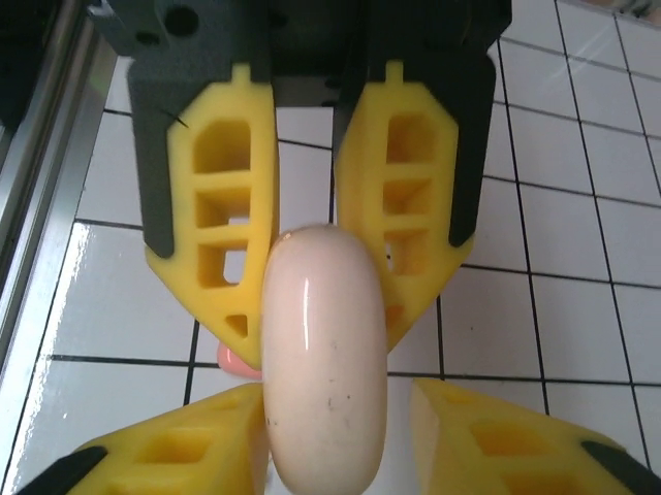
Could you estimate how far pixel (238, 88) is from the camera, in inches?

3.0 inches

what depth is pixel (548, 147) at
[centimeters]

45.5 centimeters

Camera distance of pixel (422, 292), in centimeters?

9.2 centimeters

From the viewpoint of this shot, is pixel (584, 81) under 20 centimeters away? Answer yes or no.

no

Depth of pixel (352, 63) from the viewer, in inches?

3.7 inches

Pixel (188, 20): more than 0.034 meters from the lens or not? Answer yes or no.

yes

